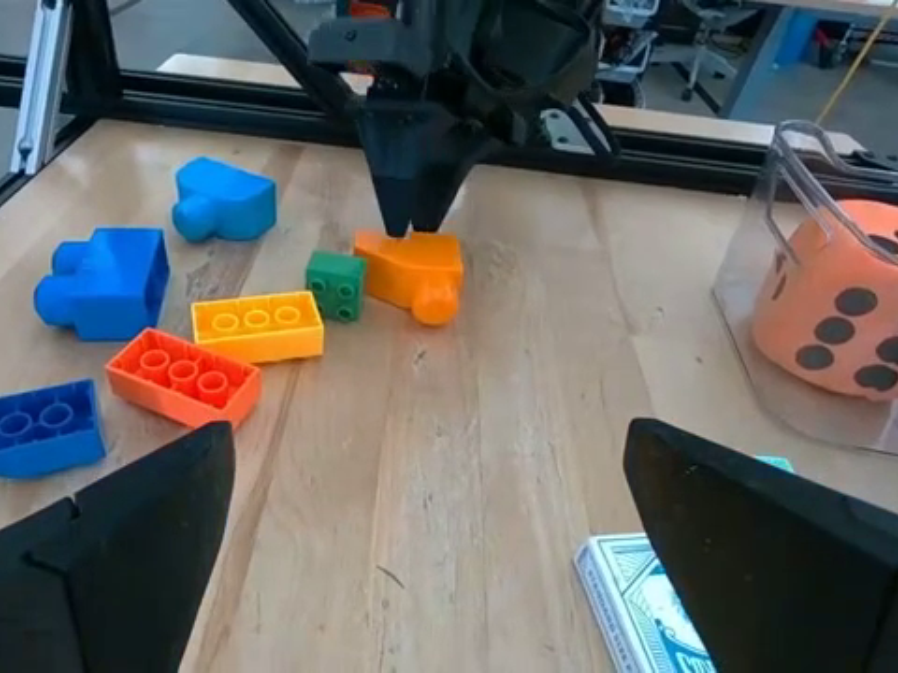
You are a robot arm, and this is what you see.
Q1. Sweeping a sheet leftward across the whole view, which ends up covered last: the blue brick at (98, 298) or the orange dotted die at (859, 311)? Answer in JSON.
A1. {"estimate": "the blue brick"}

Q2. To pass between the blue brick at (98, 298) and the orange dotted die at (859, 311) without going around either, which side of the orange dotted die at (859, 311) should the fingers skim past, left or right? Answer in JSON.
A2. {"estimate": "left"}

